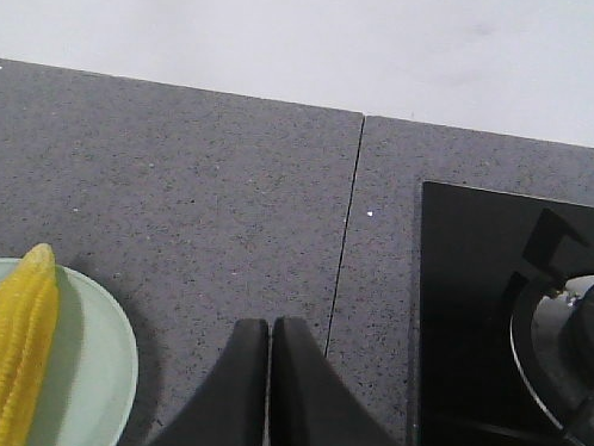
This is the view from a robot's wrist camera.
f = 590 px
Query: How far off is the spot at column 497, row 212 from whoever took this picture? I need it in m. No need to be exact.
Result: About 0.51 metres
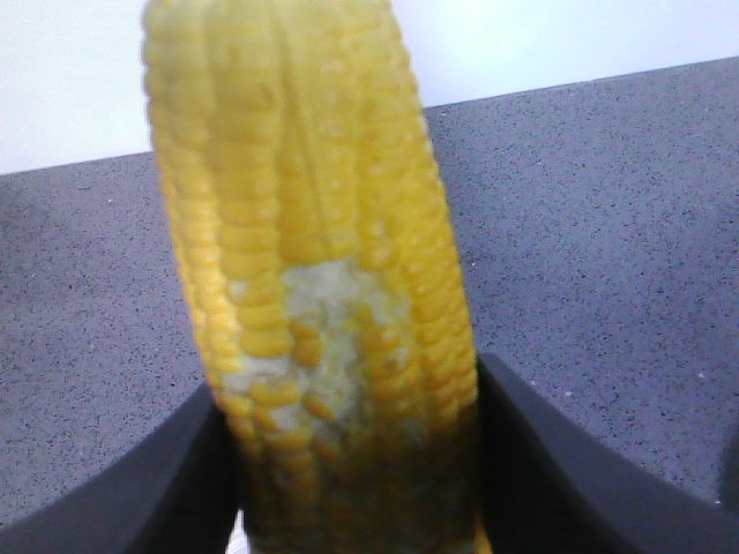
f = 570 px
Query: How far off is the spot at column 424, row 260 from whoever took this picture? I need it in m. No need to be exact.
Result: About 0.09 metres
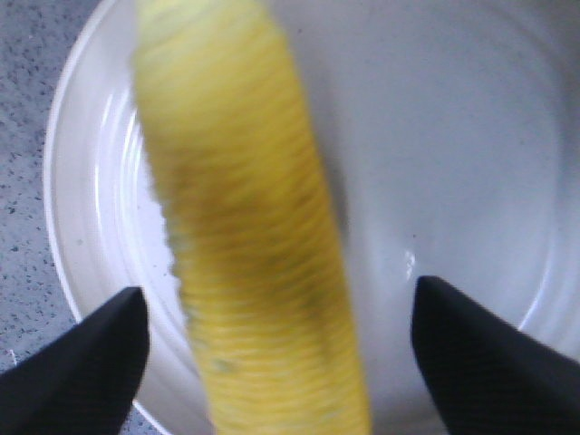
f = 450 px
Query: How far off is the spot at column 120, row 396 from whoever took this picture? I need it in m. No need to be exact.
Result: About 0.10 metres
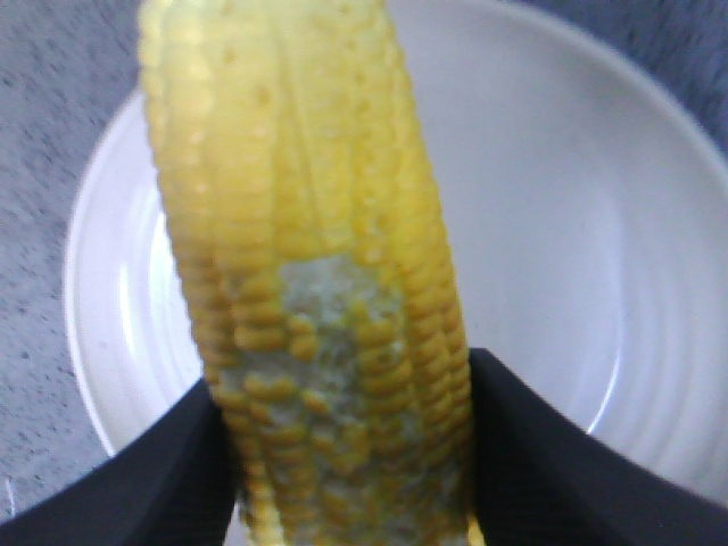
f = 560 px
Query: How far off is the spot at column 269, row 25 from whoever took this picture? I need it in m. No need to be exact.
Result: About 0.08 metres
